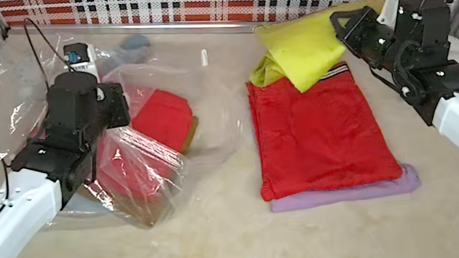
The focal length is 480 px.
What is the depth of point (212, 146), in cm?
98.7
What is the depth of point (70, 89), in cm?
62.2
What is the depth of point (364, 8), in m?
0.731
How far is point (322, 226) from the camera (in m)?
0.911
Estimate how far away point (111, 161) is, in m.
0.841
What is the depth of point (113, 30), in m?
1.310
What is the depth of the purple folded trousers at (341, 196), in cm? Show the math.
Actual size ≈ 28.1 cm
Opposite edges: (270, 207), (412, 185)
Apparent size = sqrt((412 - 270)^2 + (207 - 185)^2) = 144 px
Distance = focal length * actual size / apparent size = 480 * 28.1 / 144 = 93.7 cm
